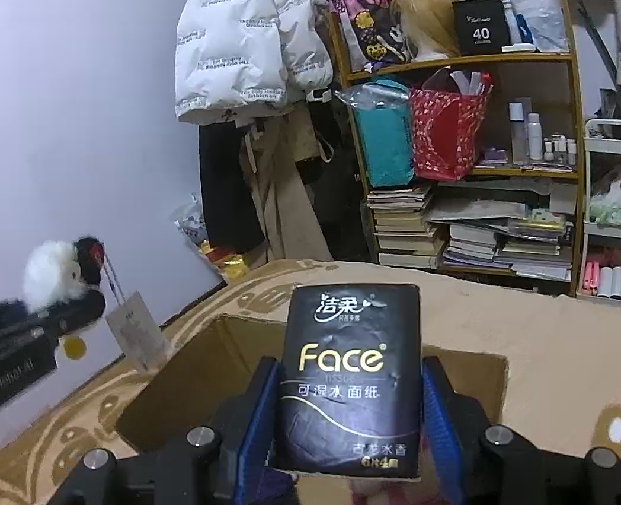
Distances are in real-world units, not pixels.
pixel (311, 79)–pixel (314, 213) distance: 452 mm
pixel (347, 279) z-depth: 583 mm
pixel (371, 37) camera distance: 945 mm
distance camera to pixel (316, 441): 96 mm
